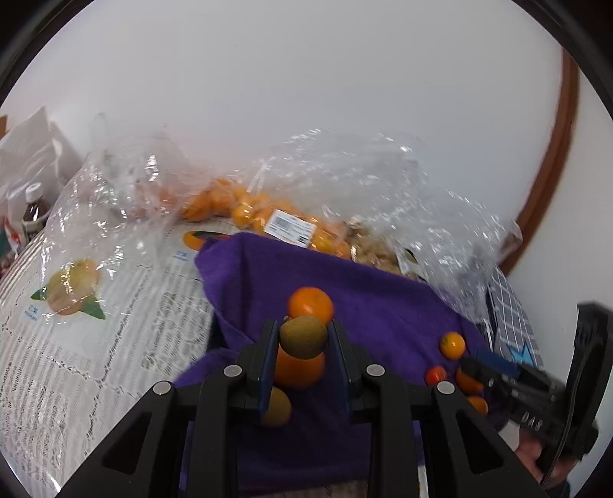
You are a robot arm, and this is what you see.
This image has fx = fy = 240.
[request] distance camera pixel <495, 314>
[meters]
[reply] about 0.299 metres
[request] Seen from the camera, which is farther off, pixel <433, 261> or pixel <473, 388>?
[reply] pixel <433, 261>
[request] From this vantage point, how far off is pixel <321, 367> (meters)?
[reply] about 0.154 metres
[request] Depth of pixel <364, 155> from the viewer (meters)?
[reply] about 0.319 metres
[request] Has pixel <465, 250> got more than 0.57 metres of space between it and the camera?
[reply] nope
